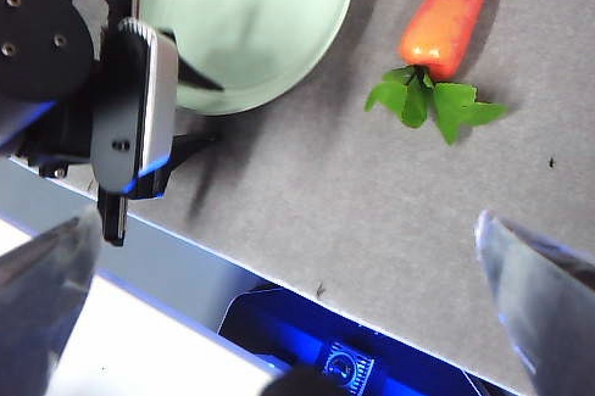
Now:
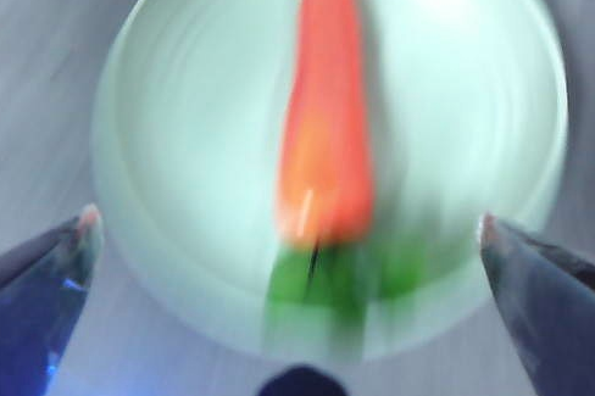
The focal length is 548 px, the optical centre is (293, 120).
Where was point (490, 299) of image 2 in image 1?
on the gripper
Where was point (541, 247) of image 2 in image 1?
on the gripper
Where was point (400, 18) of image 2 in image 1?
out of view
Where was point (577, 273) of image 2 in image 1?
on the gripper
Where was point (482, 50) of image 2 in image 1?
out of view
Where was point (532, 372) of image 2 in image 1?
on the gripper
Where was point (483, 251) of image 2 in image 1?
on the gripper
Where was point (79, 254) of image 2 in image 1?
on the gripper
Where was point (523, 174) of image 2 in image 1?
[340, 9]
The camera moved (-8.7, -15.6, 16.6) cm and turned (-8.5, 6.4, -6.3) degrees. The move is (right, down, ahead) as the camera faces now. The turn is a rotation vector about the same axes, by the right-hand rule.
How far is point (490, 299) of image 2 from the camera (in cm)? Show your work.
Same point in image 1: it moves with the camera, so can't triangulate
Estimated depth ≈ 11.9 cm
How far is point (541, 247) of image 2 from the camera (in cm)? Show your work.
Same point in image 1: it moves with the camera, so can't triangulate
Estimated depth ≈ 11.1 cm
